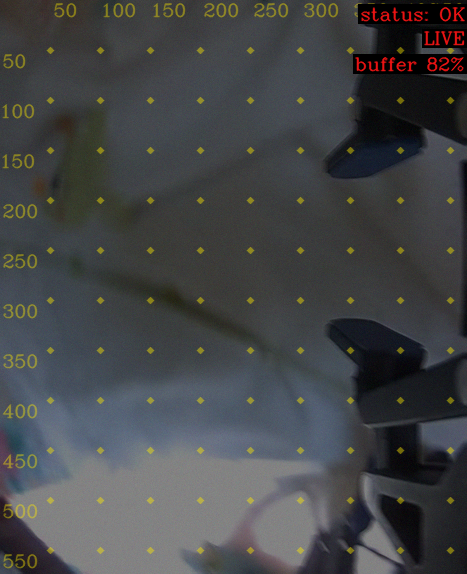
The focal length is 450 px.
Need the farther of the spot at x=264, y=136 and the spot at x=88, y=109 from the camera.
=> I'd go with the spot at x=88, y=109.
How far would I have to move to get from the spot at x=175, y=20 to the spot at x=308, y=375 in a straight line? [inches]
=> It comes to 11 inches.
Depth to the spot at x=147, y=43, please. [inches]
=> 12 inches or so.
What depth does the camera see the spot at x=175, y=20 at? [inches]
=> Roughly 11 inches from the viewpoint.
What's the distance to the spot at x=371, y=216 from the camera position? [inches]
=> Its depth is about 10 inches.
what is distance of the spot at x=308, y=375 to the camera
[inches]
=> Depth: 12 inches.
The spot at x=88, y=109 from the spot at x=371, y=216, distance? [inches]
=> Somewhere around 10 inches.
